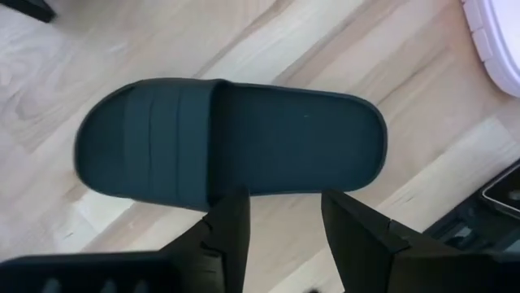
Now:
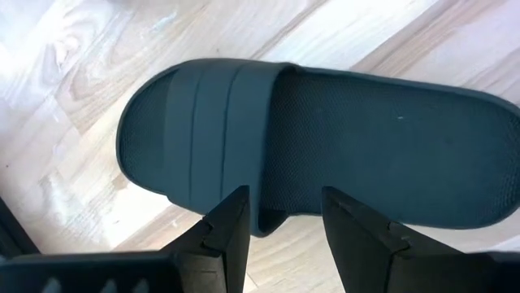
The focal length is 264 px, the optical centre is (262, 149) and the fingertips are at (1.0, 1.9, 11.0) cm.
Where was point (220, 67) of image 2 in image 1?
[169, 85]
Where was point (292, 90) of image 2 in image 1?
[226, 101]
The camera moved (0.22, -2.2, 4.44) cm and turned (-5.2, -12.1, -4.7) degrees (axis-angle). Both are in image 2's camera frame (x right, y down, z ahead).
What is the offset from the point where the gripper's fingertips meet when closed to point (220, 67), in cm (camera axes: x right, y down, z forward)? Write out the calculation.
Match in image 1: (169, 85)
Lens distortion: small
Corrected for the turn = (169, 85) rotated by (5.2, 12.1, 4.7) degrees = (233, 58)
Shift in x = 233 - 220 = 13 px
Pixels from centre = 233 - 262 = -29 px
Depth = (focal length * move right - pixels from centre * move ahead) / shift = (264 * 0.22 - (-29) * 4.44) / 13 = (58.08 - (-128.76)) / 13 = 186.84 / 13 = 14.4 cm
Right of the camera = (x - centre x) * depth / focal length = (220 - 262) * 14.4 / 264 = -2.3 cm
Down from the camera = (y - centre y) * depth / focal length = (67 - 149) * 14.4 / 264 = -4.5 cm
Offset = (right, down, depth) - fingertips = (-2.3, -4.5, 14.4) - (1.0, 1.9, 11.0) = (-3.3, -6.4, 3.4) cm
Between the fingers? no
